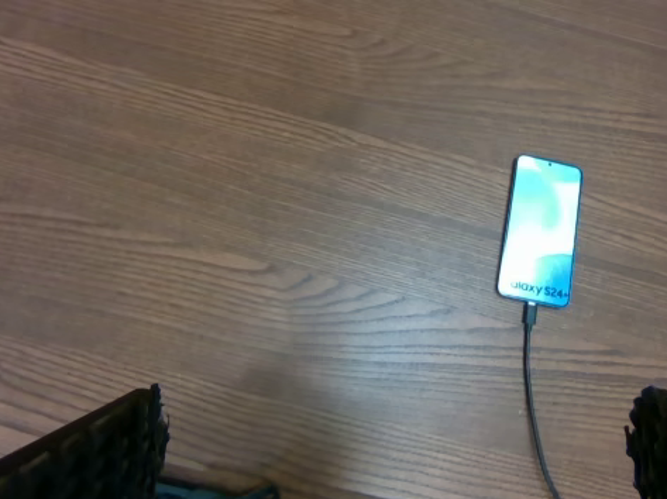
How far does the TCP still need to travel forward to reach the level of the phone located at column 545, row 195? Around 0.394 m to go.
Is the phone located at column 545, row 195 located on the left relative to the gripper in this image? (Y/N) N.
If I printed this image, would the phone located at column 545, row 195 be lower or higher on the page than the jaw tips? In the image, the phone located at column 545, row 195 appears higher than the jaw tips.
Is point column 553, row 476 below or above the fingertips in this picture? In the picture, point column 553, row 476 is below the fingertips.
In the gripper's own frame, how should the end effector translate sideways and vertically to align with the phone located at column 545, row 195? It's 0.170 m right and 0.085 m down.
